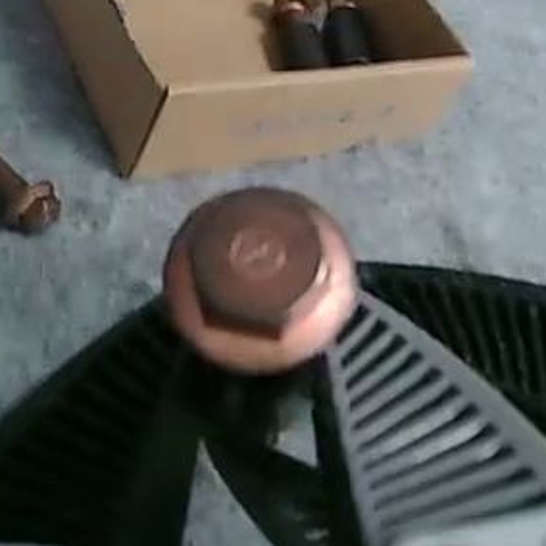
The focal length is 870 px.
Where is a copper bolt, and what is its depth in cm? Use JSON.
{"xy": [29, 202], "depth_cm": 29.3}
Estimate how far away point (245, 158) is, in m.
0.357
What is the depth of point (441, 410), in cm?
9.9
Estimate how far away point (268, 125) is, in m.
0.347
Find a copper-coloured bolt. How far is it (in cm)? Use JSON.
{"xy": [260, 270], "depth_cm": 11.1}
